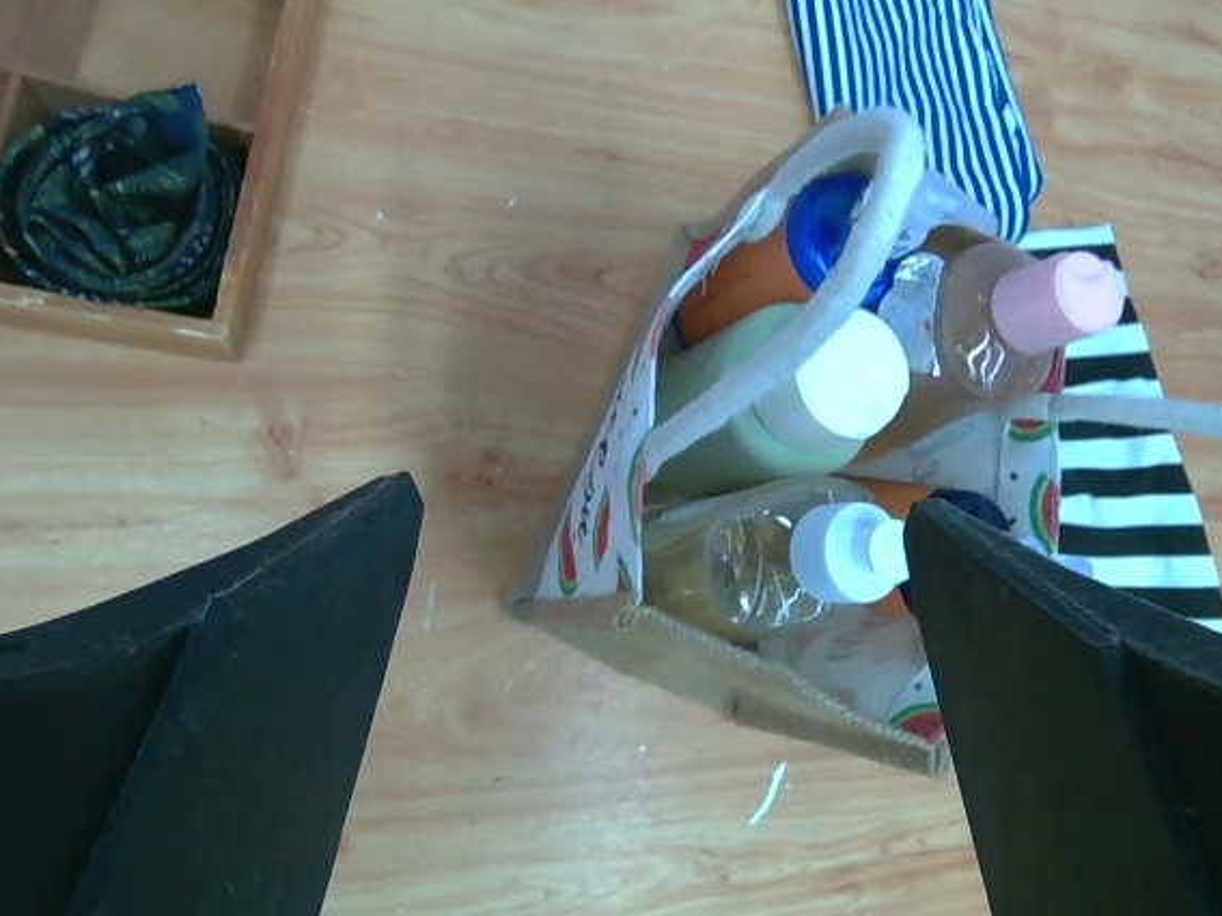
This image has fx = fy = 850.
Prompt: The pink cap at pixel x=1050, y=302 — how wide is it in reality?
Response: I'd estimate 29 mm.

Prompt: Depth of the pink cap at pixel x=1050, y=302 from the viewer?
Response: That's 277 mm.

